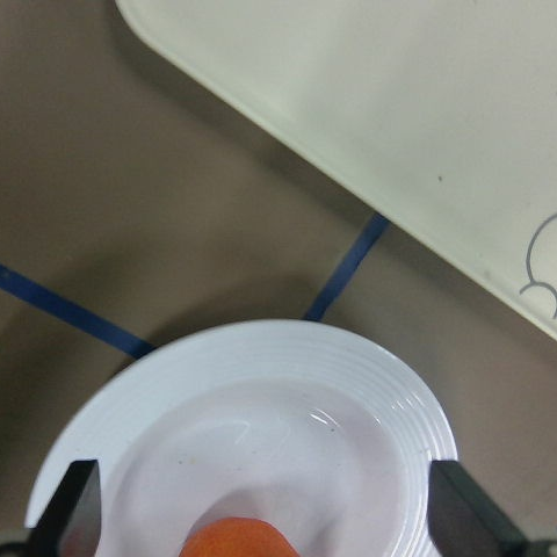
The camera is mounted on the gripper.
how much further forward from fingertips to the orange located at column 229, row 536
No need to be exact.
About 4 in along the axis.

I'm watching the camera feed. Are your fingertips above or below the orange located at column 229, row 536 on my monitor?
In the image, the fingertips are above the orange located at column 229, row 536.

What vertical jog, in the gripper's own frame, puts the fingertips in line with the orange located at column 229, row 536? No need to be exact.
Go 3 in down.

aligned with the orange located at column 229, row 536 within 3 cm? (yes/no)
no

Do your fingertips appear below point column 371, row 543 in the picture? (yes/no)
No.

